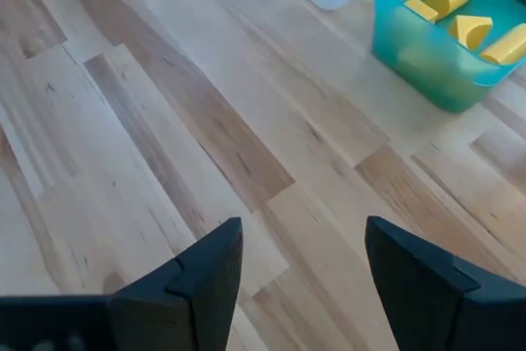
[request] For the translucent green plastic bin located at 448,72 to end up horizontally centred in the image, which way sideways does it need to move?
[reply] Left
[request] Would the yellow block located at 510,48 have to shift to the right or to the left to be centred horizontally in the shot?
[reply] Left
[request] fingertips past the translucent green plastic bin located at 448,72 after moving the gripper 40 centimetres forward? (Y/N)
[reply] Y
